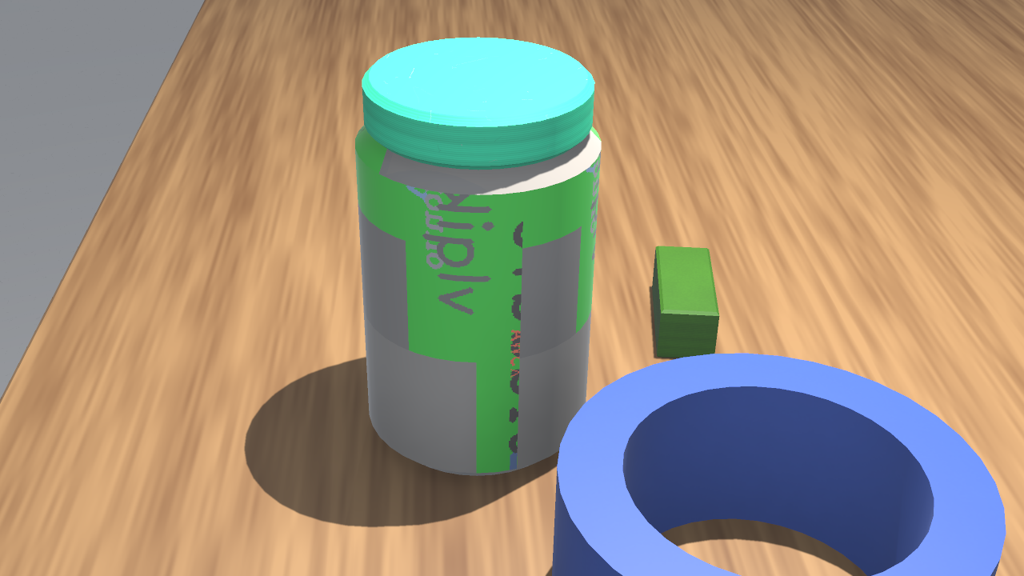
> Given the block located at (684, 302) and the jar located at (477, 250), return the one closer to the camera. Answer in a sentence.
For the block located at (684, 302) versus the jar located at (477, 250), closer to the camera is the jar.
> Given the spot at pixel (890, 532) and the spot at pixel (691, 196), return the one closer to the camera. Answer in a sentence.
For the spot at pixel (890, 532) versus the spot at pixel (691, 196), closer to the camera is the spot at pixel (890, 532).
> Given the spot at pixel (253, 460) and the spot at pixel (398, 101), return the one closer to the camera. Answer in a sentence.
For the spot at pixel (253, 460) versus the spot at pixel (398, 101), closer to the camera is the spot at pixel (398, 101).
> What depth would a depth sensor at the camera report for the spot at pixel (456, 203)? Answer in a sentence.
The spot at pixel (456, 203) has a depth from the camera of 31.9 cm.
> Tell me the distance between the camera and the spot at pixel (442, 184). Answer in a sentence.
The depth of the spot at pixel (442, 184) is 31.9 cm.
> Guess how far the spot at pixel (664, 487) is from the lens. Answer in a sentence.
The distance between the lens and the spot at pixel (664, 487) is 34.4 cm.
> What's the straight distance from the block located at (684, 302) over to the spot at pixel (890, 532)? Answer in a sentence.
The vector from the block located at (684, 302) to the spot at pixel (890, 532) has a length of 12.4 cm.
